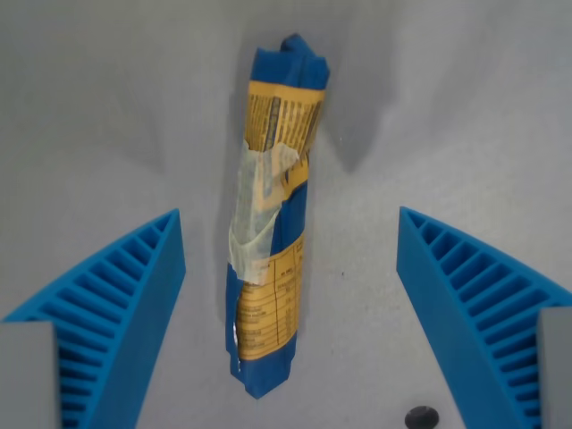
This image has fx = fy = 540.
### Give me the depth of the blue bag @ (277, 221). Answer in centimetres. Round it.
21 cm

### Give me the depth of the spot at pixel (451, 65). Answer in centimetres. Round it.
23 cm

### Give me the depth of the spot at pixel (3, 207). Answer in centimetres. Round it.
25 cm

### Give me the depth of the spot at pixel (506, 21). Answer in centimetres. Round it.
22 cm

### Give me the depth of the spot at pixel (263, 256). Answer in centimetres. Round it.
22 cm

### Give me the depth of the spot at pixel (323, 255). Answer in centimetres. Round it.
26 cm

